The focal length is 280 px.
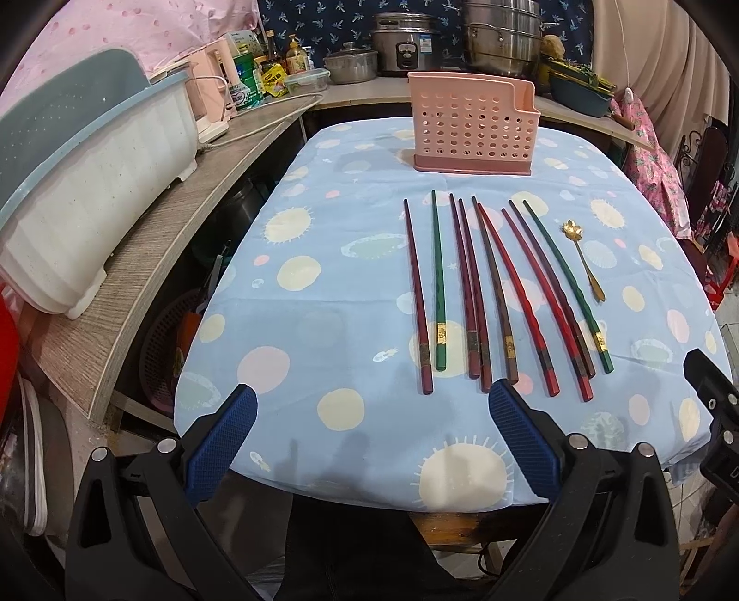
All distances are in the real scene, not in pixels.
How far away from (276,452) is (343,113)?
2.531ft

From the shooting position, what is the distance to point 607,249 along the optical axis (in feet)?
0.84

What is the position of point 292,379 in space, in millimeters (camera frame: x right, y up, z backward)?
(-64, -65, -219)

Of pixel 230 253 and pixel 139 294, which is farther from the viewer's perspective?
pixel 230 253

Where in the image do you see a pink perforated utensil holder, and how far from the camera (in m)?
(474, 125), 0.312 m

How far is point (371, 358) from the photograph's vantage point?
0.22 metres

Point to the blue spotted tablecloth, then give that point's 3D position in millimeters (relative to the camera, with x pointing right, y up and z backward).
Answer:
[333,278], at (-37, 21, -279)

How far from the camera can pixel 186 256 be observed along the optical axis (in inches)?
23.66

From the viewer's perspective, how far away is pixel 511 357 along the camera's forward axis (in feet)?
0.67

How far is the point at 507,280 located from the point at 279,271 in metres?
0.23

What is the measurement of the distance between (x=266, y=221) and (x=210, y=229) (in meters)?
0.31

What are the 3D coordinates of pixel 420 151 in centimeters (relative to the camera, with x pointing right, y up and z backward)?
(7.1, 21.3, -36.7)

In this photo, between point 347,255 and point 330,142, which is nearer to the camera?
point 347,255

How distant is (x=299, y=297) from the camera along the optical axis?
0.27 m

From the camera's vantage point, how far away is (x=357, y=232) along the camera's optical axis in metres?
0.32

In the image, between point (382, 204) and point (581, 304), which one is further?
point (382, 204)

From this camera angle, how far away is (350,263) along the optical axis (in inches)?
11.36

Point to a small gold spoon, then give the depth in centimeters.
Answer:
(582,260), 25.4 centimeters

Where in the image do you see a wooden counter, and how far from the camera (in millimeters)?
(152,259), 245 millimeters

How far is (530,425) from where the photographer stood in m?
0.07

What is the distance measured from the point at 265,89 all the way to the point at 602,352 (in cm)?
117.4
